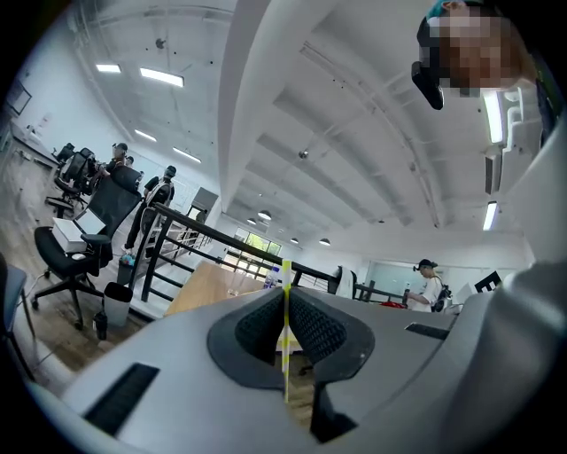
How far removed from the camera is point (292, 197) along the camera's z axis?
6.295 meters

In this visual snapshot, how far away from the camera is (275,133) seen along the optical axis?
3.427 metres

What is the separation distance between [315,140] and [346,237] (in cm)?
587.4

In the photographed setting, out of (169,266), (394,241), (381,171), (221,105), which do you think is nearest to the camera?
(221,105)

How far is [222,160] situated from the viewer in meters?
2.273

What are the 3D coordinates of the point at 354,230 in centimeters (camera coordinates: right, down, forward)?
(394.4, 30.9, 704.7)

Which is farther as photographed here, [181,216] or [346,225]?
[346,225]

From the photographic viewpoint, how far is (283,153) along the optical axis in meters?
4.081

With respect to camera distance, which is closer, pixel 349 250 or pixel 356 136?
pixel 356 136

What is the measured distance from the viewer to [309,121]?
2612 millimetres

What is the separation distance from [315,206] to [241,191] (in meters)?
4.210

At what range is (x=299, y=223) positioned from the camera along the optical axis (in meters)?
8.924

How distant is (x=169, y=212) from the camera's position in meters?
1.066

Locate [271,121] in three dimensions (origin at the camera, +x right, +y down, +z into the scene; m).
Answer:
(-0.357, -2.764, 3.076)

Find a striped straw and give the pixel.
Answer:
(285, 348)

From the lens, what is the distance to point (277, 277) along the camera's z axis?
0.753 m

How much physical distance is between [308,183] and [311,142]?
1.941 m

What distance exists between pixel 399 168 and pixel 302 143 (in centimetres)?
272.5
